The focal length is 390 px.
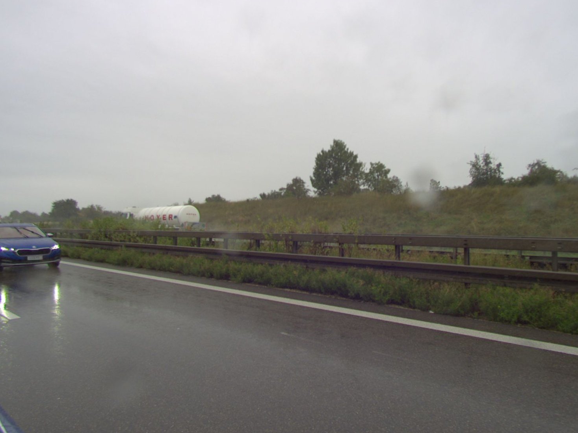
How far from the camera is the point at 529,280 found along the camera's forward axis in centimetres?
566

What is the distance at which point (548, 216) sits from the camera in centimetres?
2791

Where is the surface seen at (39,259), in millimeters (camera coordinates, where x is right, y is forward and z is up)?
(-7960, 12883, -1350)

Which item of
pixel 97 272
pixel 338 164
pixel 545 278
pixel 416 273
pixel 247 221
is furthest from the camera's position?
pixel 338 164

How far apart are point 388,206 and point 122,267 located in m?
30.8

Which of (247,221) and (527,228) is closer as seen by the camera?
(527,228)

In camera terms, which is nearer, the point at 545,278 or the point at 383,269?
the point at 545,278

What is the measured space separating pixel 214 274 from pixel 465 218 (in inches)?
1066

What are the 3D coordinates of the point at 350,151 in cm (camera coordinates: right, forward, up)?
(1007, 6410, 1031)

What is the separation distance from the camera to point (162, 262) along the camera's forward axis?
1224 cm

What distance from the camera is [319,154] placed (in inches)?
2605

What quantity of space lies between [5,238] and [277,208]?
39726 millimetres

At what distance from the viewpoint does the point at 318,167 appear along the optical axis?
64614 mm

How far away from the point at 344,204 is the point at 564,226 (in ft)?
74.6

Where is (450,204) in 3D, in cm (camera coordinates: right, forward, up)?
(1457, 3499, 110)

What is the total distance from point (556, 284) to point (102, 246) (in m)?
15.5

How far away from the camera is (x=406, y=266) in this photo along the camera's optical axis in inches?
274

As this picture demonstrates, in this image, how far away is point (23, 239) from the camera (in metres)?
13.4

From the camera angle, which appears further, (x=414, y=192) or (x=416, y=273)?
(x=414, y=192)

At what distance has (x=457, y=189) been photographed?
3930 centimetres

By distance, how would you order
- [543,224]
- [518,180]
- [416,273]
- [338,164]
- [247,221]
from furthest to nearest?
[338,164]
[247,221]
[518,180]
[543,224]
[416,273]

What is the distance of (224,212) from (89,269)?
151 ft

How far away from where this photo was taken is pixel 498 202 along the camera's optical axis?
3266 cm
